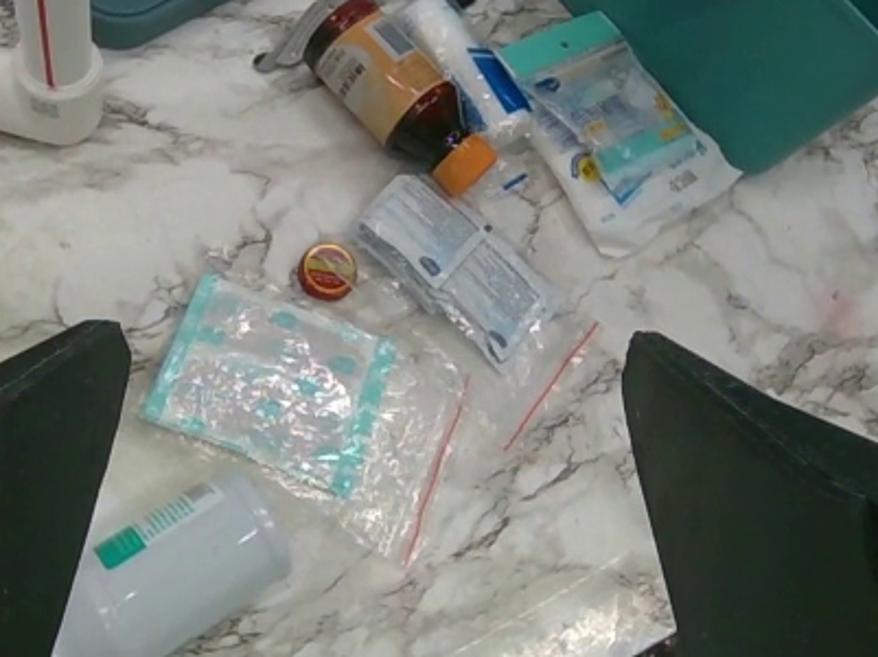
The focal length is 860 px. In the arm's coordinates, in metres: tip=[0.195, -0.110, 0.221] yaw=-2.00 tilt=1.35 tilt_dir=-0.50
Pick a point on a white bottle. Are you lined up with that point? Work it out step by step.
White bottle: pixel (189, 563)
Spot straight below the gripper: (231, 509)
Error right in the picture: about -0.012 m
Error up in the picture: about -0.017 m
Picture right, in the arm's axes = (cos(yaw), sin(yaw)) = (cos(-2.00), sin(-2.00)) = (-0.416, -0.909)
Picture up, in the arm's axes = (-sin(yaw), cos(yaw)) = (0.909, -0.416)
Move = error right * picture right + error up * picture up = -0.012 * (-0.416, -0.909) + (-0.017) * (0.909, -0.416) = (-0.010, 0.018) m
Goal = tip + move = (0.195, -0.110) + (-0.010, 0.018) = (0.185, -0.092) m
Length of the move = sqrt((-0.010)^2 + 0.018^2) = 0.021 m
Lined up (within 0.02 m)? 0.021 >= 0.02, so no
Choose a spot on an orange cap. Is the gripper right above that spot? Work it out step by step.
Orange cap: pixel (471, 158)
Spot straight below the gripper: (231, 509)
Error right in the picture: about 0.098 m
Error up in the picture: about 0.164 m
Picture right, in the arm's axes = (cos(yaw), sin(yaw)) = (cos(-2.00), sin(-2.00)) = (-0.416, -0.909)
Picture up, in the arm's axes = (-sin(yaw), cos(yaw)) = (0.909, -0.416)
Move = error right * picture right + error up * picture up = 0.098 * (-0.416, -0.909) + 0.164 * (0.909, -0.416) = (0.108, -0.157) m
Goal = tip + move = (0.195, -0.110) + (0.108, -0.157) = (0.303, -0.267) m
Length of the move = sqrt(0.108^2 + (-0.157)^2) = 0.191 m
Lined up (within 0.02 m)? 0.191 >= 0.02, so no
